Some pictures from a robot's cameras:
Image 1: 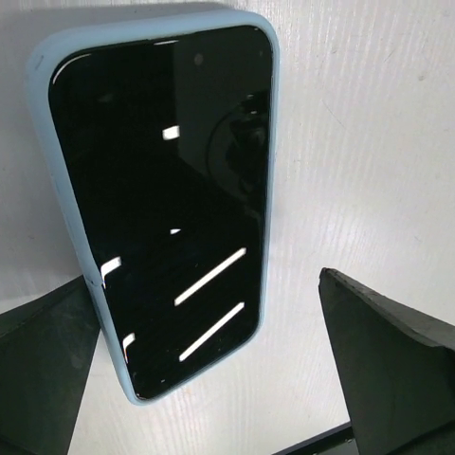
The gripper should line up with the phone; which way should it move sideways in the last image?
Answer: Left
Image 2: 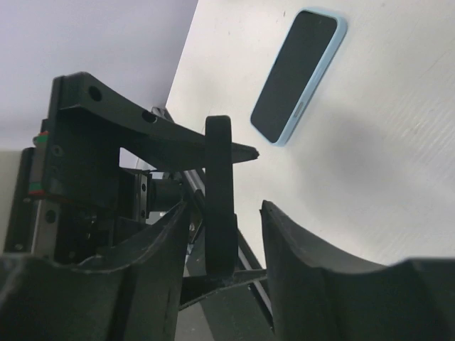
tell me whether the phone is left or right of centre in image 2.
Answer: Right
